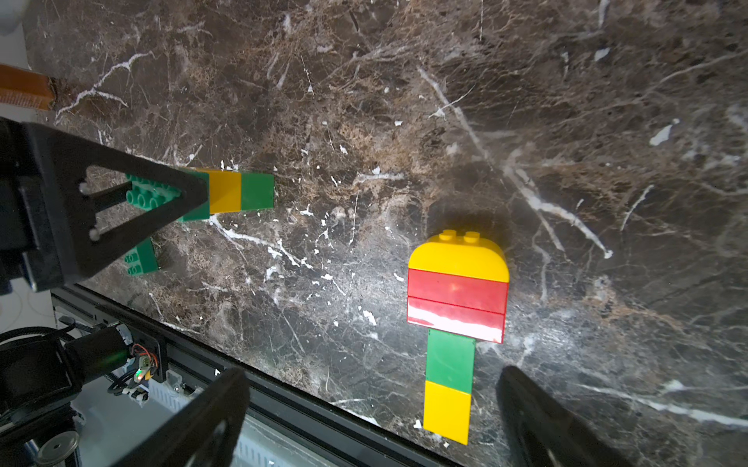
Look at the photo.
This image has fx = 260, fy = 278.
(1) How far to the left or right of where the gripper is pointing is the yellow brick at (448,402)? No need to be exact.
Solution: 0.05 metres right
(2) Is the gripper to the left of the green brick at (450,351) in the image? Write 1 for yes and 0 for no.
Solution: 1
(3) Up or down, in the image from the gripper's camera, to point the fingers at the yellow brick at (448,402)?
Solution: down
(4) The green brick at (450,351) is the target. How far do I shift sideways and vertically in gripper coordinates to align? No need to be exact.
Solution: 0.05 metres right and 0.06 metres down
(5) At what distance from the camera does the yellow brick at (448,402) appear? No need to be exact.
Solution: 0.19 metres
